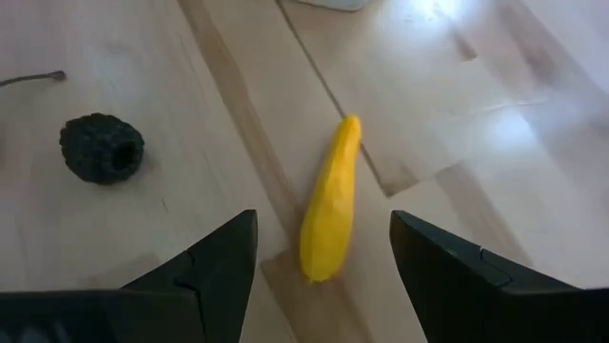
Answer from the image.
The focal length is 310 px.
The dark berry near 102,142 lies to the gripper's left.
